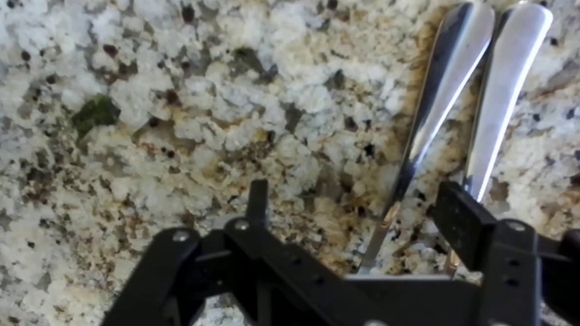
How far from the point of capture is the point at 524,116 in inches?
6.32

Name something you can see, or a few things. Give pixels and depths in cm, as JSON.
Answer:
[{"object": "countertop", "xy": [290, 89], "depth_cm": 16.3}]

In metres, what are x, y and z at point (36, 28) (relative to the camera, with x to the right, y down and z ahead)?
(-0.114, -0.060, 0.162)

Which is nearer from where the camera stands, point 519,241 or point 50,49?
point 519,241

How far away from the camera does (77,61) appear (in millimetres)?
165

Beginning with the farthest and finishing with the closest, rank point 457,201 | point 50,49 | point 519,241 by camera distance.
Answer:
point 50,49
point 457,201
point 519,241

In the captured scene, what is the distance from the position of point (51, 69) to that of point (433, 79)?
17.2 cm

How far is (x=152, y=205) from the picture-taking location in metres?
0.183

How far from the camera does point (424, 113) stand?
6.37 inches

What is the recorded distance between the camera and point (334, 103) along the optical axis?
16.3cm

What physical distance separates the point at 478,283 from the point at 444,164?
0.223 feet

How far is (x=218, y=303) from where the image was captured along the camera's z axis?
0.648ft

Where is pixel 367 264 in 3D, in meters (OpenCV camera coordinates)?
(0.040, 0.052, 0.185)

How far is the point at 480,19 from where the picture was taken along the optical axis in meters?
0.150

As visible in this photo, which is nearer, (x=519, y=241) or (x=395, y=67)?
(x=519, y=241)

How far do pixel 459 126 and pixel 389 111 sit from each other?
0.032 meters

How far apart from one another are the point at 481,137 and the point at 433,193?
0.108 feet

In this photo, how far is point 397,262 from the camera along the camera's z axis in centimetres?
18.4
